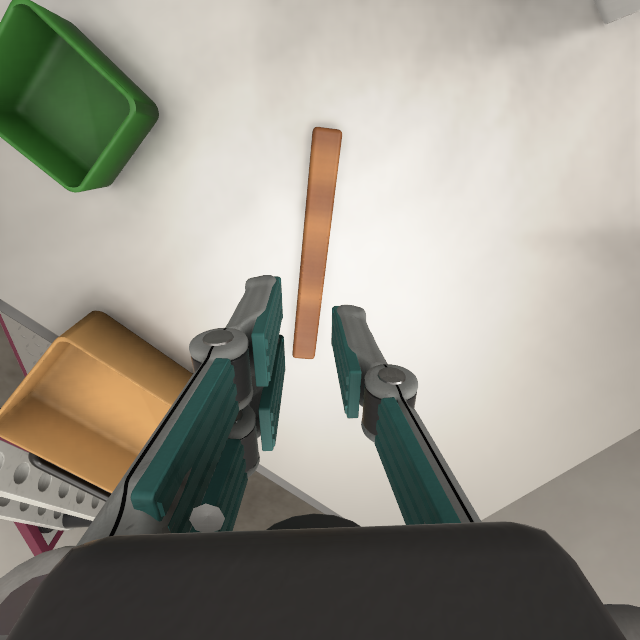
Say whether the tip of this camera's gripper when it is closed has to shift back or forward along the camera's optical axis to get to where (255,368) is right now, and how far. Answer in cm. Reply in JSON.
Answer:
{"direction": "back", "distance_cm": 3.2}

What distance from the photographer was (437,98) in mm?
236

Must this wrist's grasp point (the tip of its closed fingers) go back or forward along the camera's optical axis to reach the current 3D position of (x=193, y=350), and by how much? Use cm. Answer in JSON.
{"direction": "back", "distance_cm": 4.6}

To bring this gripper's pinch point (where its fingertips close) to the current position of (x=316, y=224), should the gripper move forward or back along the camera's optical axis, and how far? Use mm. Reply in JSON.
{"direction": "forward", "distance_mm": 125}

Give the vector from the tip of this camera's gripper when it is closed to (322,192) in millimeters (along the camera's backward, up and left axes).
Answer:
(-115, 100, -6)

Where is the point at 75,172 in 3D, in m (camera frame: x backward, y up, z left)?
(-0.230, 0.097, 0.160)

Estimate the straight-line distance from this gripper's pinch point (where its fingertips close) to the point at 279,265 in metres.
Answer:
0.16

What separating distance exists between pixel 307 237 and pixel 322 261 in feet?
0.07

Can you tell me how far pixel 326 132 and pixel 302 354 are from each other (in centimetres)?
17.2

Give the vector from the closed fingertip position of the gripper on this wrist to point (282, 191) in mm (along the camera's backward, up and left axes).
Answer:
(-125, 104, 23)

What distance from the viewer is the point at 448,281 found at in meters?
0.29

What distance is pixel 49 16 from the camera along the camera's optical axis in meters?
0.18

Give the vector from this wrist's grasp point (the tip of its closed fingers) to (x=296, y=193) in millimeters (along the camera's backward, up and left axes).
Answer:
(-126, 103, 13)

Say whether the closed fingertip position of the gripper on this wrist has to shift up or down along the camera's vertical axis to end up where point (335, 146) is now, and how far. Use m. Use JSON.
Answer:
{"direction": "up", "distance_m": 0.126}

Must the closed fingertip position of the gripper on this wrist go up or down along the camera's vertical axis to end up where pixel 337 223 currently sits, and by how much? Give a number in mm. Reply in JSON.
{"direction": "up", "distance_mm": 84}

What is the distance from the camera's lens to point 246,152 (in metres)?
0.24

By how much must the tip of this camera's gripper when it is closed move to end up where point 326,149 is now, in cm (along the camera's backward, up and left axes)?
(-10.3, 12.4, -0.9)

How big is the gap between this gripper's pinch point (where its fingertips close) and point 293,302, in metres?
0.17

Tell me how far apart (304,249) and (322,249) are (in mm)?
14

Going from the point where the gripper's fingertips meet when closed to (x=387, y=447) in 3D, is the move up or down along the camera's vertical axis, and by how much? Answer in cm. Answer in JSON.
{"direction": "down", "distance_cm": 2.1}
